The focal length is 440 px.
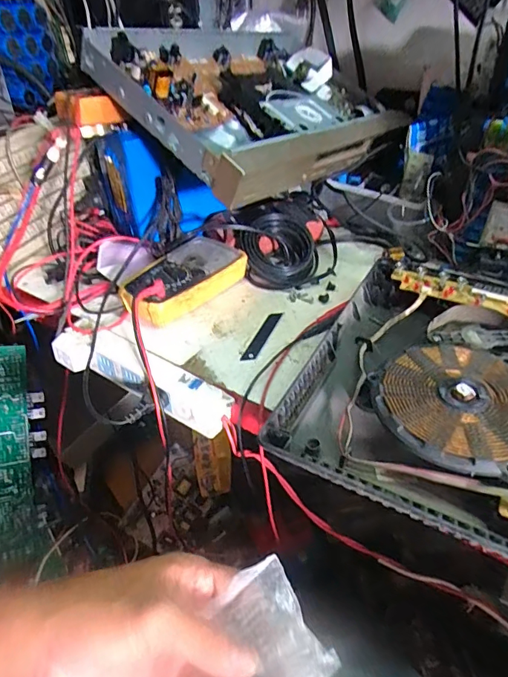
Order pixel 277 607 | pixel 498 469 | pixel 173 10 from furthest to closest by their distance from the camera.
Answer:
pixel 173 10
pixel 498 469
pixel 277 607

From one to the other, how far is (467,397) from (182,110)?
450mm

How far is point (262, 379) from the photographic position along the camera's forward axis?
1.513 ft

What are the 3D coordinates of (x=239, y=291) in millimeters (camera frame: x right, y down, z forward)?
(-19, -62, 596)

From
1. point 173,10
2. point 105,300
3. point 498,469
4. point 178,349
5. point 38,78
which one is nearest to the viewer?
point 498,469

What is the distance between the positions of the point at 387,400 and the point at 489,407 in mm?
80

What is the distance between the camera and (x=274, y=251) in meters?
0.67

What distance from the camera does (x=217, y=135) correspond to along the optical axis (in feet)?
1.83

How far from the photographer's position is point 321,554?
0.75m

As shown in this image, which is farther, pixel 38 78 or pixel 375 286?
pixel 38 78

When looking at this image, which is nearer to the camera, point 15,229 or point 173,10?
point 15,229

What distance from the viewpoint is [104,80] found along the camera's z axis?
23.46 inches

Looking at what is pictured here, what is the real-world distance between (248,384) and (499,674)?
50.0 cm

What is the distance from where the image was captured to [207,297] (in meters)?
0.57

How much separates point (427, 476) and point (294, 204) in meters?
0.48

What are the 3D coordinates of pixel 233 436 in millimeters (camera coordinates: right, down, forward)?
(-22, 105, 471)

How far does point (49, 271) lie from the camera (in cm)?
62.6

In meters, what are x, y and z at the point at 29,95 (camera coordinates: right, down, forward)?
(-0.390, -0.422, 0.788)

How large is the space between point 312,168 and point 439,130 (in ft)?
0.69

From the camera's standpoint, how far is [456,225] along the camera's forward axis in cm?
60.0

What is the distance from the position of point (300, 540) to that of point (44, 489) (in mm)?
454

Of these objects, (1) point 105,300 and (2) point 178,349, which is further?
(1) point 105,300

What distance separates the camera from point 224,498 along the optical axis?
788 millimetres
